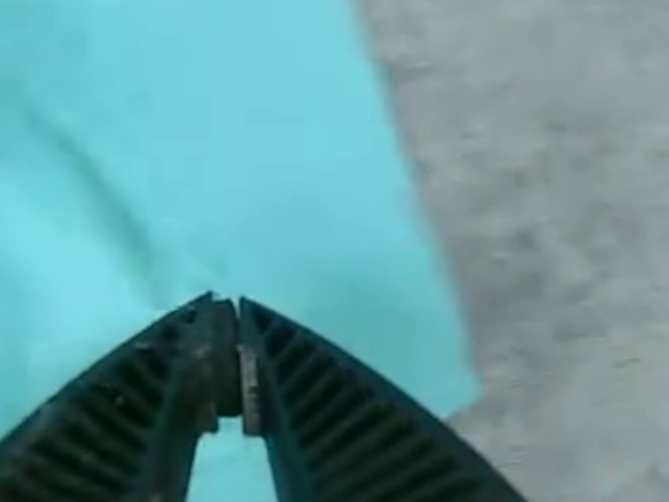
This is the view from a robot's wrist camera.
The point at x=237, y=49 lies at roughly 0.179m from the camera.
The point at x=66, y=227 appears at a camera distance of 0.185m.
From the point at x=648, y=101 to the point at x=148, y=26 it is 0.120m.
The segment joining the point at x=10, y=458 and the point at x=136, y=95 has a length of 0.098m.
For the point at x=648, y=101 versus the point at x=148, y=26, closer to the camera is the point at x=148, y=26.
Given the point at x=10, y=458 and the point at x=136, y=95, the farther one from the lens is the point at x=136, y=95.
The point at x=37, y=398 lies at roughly 0.198m from the camera.
